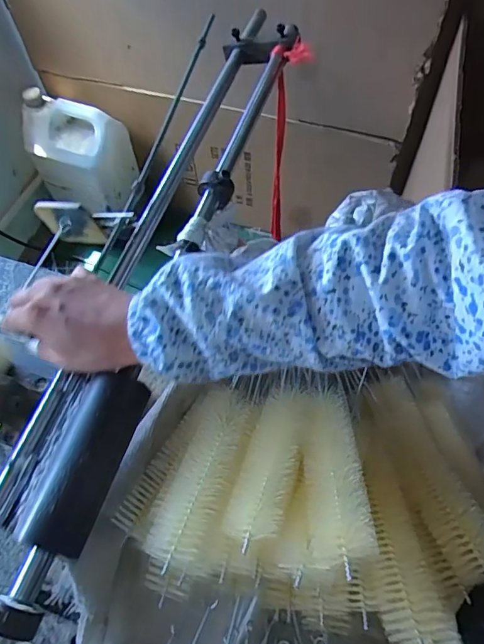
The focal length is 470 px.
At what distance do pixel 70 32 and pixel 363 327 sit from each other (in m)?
0.96

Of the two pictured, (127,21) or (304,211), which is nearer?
(127,21)

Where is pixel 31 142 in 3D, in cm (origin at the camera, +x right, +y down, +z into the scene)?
(-46.8, -40.0, 104.9)

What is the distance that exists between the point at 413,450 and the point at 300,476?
9.9 centimetres

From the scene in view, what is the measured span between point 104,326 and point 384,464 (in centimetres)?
21.7

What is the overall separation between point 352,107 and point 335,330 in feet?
2.38

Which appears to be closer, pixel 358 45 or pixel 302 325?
pixel 302 325

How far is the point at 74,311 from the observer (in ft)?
1.06

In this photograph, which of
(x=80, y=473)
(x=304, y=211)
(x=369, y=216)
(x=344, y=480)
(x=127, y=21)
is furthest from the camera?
(x=304, y=211)

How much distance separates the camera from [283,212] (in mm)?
1134

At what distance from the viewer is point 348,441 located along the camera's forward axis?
0.29 meters

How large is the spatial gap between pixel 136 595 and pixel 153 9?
958 millimetres

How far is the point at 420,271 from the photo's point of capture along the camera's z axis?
271 millimetres

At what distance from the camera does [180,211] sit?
1179 mm

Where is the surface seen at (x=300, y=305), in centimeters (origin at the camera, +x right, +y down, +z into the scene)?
(3.6, -1.0, 28.9)

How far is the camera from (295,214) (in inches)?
44.57

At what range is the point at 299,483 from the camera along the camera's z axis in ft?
0.93

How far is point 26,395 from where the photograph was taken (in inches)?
16.35

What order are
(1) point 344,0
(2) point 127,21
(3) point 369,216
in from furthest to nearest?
(2) point 127,21 → (1) point 344,0 → (3) point 369,216

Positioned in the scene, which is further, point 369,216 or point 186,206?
point 186,206

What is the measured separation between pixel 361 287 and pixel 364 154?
29.89 inches

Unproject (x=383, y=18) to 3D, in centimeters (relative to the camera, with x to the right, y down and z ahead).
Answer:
(21.5, -46.0, 71.3)

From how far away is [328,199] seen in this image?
3.522 feet
